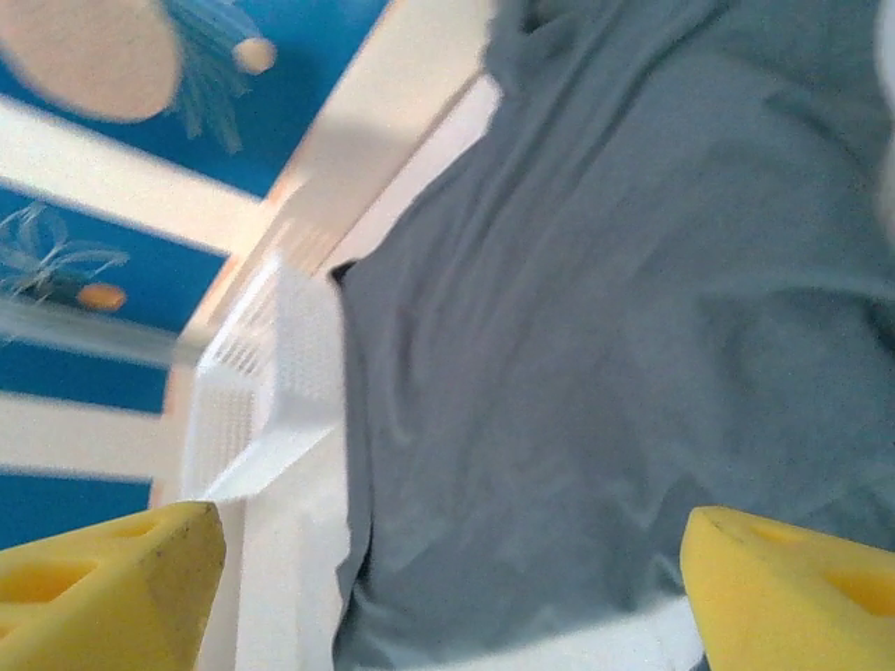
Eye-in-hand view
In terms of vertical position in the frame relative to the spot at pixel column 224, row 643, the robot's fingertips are further up.
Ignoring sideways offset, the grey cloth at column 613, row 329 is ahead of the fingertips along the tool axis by 0.274 m.
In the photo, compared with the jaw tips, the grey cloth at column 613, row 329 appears higher.
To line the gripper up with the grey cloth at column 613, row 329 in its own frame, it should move 0.112 m right and 0.095 m down.
